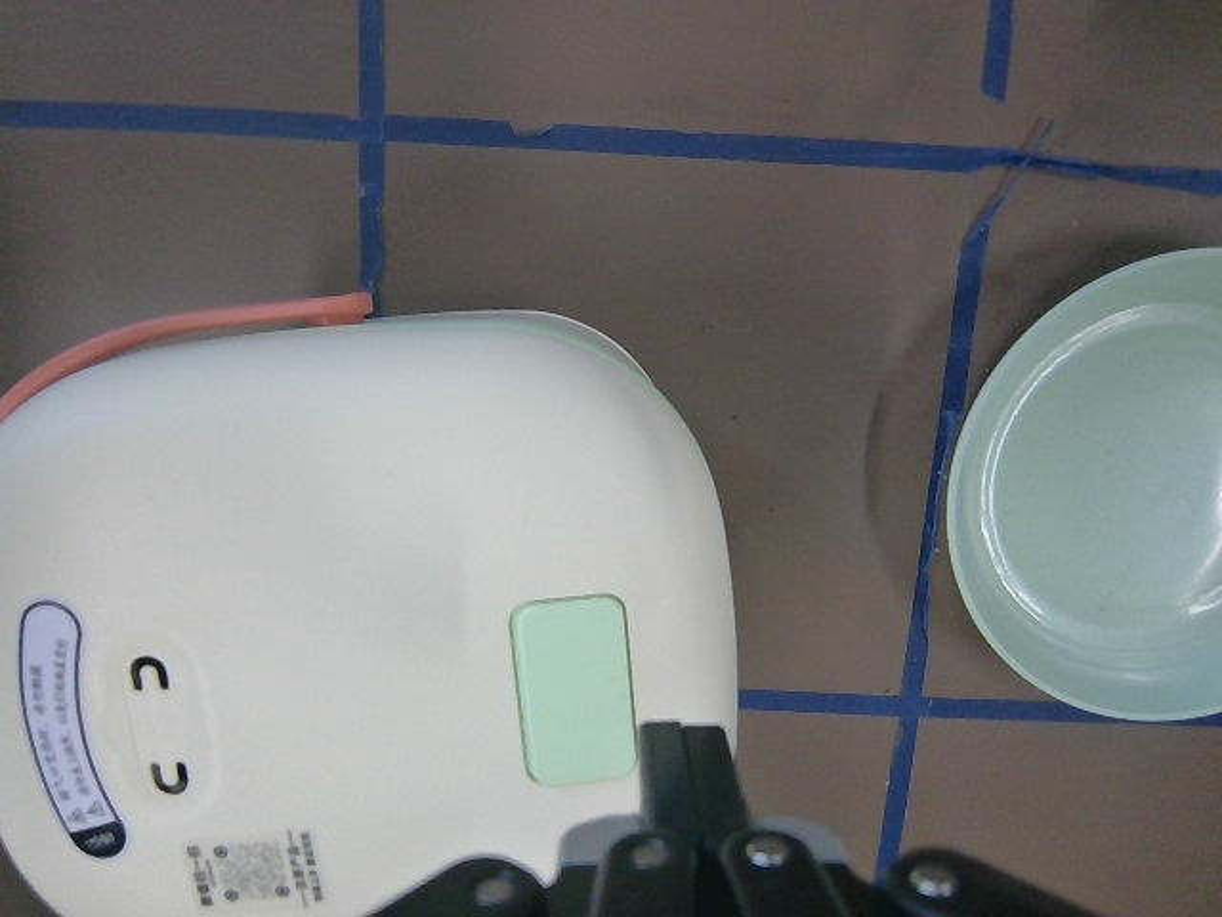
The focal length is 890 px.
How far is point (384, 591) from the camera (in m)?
0.193
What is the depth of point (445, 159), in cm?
35.4
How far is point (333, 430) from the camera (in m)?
0.192
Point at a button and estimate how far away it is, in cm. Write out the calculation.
Position in the image: (573, 688)
Edges: (565, 599), (583, 784)
Span in the image = √((583 - 565)² + (784 - 599)²) = 186 px
Real span ≈ 4.4 cm
Distance from the camera = focal length × real span / span in the image = 890 × 4.4 / 186 = 21.1 cm
